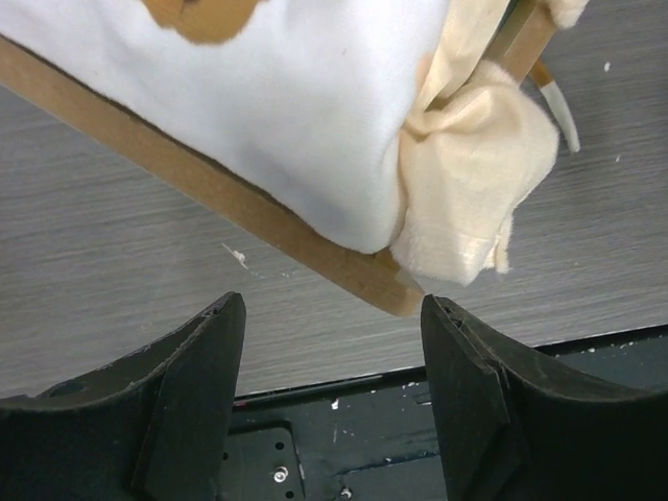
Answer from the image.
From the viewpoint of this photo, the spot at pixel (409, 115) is 14.3 centimeters away.
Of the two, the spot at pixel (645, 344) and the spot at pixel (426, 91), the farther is the spot at pixel (645, 344).
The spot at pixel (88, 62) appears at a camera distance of 13.1 centimeters.
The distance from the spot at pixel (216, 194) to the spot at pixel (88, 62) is 5.2 centimeters.
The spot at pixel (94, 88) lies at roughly 13.9 centimeters from the camera.
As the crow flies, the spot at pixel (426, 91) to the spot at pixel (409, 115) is 1.1 centimeters.
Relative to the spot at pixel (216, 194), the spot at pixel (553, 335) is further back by 17.3 centimeters.
